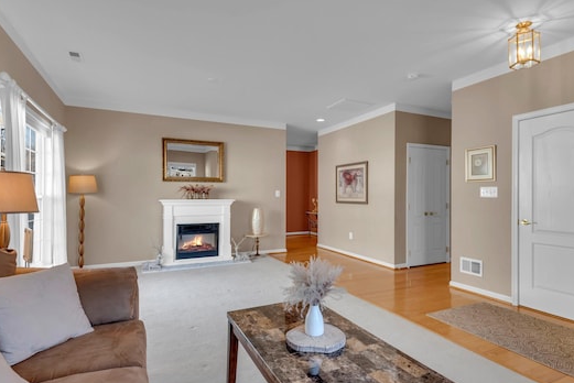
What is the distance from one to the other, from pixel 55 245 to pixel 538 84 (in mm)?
5821

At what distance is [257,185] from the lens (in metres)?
6.26

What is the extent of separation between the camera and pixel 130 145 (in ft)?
17.5

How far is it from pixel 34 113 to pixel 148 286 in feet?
7.64

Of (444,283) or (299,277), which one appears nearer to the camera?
(299,277)

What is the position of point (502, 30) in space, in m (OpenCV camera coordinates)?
(1.87, -1.39, 2.70)

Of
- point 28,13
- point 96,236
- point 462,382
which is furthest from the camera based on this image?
point 96,236

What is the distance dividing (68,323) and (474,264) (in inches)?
152

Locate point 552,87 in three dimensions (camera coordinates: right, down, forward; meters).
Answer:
(2.55, -1.00, 2.96)

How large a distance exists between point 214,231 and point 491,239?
4105 millimetres

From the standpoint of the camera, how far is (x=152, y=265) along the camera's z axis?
5.07 meters

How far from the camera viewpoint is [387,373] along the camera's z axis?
1.21 meters

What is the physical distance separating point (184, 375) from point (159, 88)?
372cm

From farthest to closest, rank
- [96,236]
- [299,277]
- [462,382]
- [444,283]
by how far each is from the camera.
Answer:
[96,236], [444,283], [462,382], [299,277]

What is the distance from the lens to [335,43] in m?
3.05

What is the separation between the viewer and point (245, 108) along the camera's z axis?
214 inches

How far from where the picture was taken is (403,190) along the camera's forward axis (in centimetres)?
500

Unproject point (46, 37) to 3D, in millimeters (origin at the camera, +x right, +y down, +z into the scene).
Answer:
(-2207, -1417, 3140)

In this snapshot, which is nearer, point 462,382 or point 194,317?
point 462,382

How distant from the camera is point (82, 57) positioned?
357 cm

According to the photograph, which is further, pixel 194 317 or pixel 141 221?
pixel 141 221

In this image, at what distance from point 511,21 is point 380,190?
3031mm

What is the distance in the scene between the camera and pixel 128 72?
12.9ft
